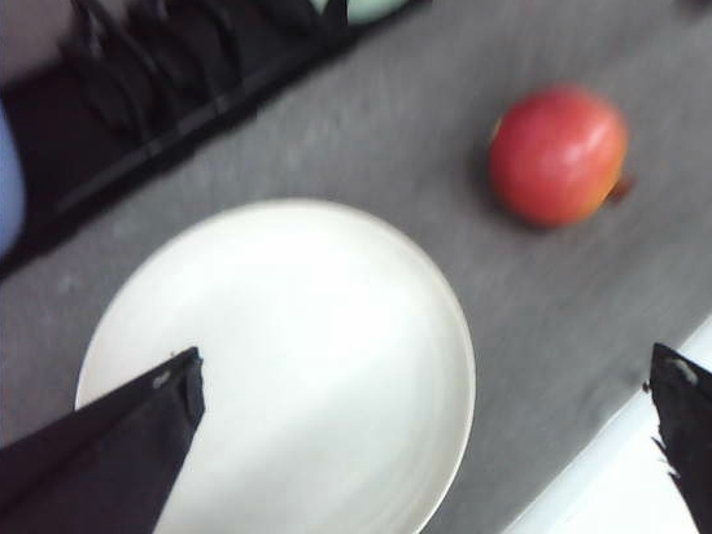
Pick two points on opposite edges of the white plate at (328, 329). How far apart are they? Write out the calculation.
True size ≈ 20.4 cm
Edges: (83, 366), (474, 366)
Apparent size = 474 - 83 = 391 px
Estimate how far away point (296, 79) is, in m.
0.42
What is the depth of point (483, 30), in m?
0.47
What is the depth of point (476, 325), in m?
0.36
